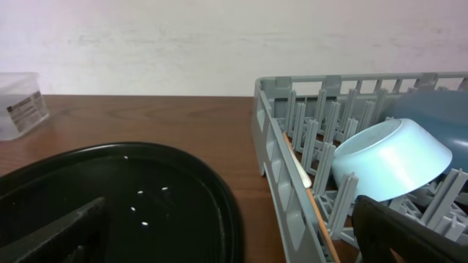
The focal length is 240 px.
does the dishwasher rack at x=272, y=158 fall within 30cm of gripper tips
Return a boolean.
true

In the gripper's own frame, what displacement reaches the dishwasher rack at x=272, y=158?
right: 4.9cm / down: 8.2cm / forward: 18.1cm

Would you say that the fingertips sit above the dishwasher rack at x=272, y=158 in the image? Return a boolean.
false

